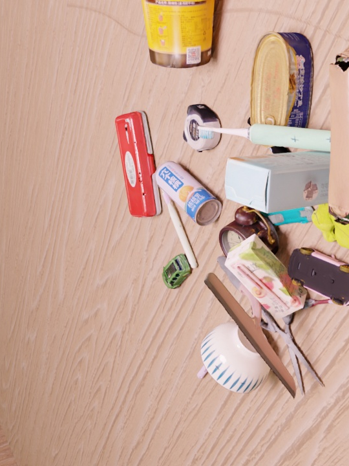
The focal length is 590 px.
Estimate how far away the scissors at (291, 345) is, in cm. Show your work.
Opposite edges: (264, 309), (303, 395)
Physical size parallel to the image plane ≈ 14.6 cm
Size in the image = sqrt((303 - 264)^2 + (395 - 309)^2) = 94 px
Depth = focal length * physical size / size in the image = 590 * 14.6 / 94 = 91.6 cm
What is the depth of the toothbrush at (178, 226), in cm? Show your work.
Opposite edges: (165, 192), (195, 268)
Physical size parallel to the image plane ≈ 15.1 cm
Size in the image = sqrt((195 - 165)^2 + (268 - 192)^2) = 82 px
Depth = focal length * physical size / size in the image = 590 * 15.1 / 82 = 108.6 cm
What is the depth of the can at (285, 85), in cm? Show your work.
Opposite edges: (285, 32), (278, 125)
Physical size parallel to the image plane ≈ 12.3 cm
Size in the image = sqrt((285 - 278)^2 + (125 - 32)^2) = 93 px
Depth = focal length * physical size / size in the image = 590 * 12.3 / 93 = 78.0 cm
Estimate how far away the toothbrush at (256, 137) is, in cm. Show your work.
Opposite edges: (197, 128), (330, 141)
Physical size parallel to the image plane ≈ 17.0 cm
Size in the image = sqrt((330 - 197)^2 + (141 - 128)^2) = 134 px
Depth = focal length * physical size / size in the image = 590 * 17.0 / 134 = 74.9 cm
